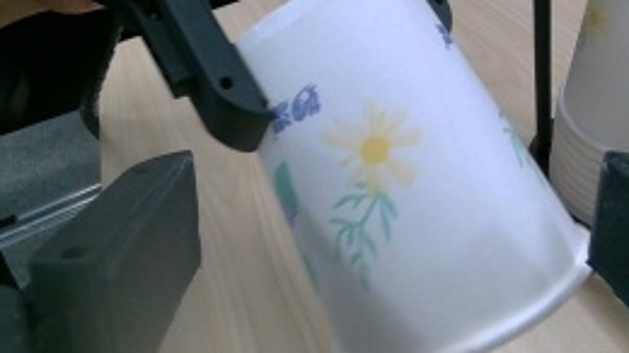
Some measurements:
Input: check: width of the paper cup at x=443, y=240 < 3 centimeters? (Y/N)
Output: N
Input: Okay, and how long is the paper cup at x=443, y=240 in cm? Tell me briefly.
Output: It measures roughly 8.3 centimeters.
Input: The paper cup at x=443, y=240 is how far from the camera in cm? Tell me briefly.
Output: It's 10.8 centimeters away.
